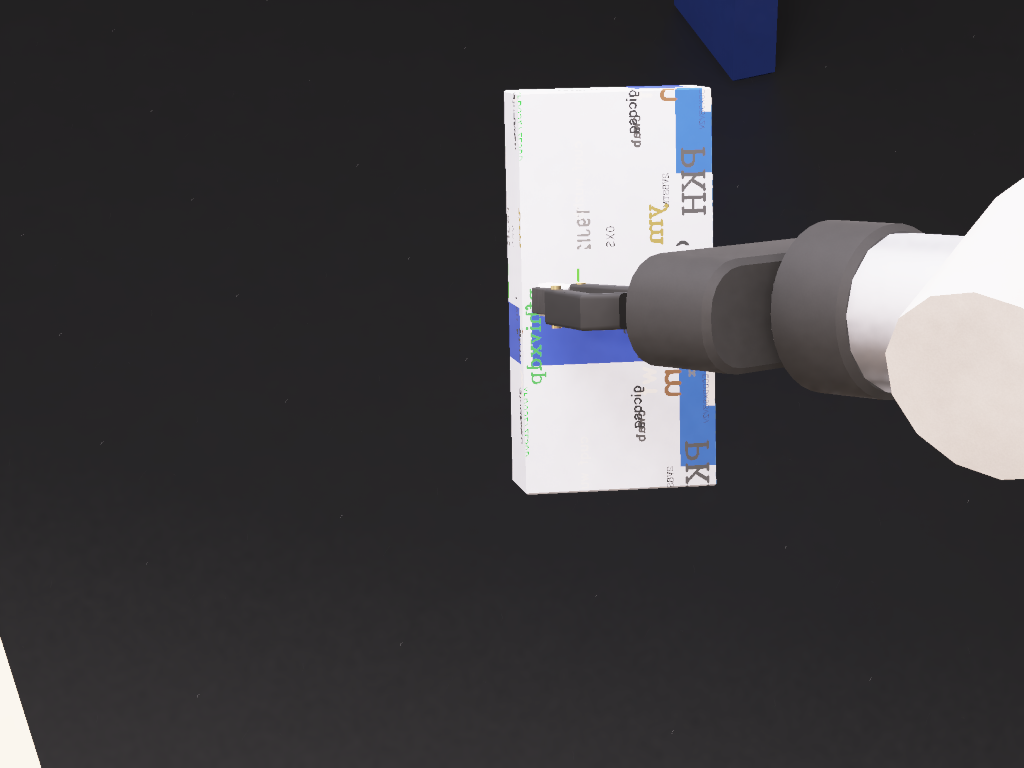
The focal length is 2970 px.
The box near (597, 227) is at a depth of 1.33 m.
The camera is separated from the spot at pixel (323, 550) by 2.74 m.
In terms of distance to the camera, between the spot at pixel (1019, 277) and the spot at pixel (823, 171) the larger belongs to the spot at pixel (823, 171).
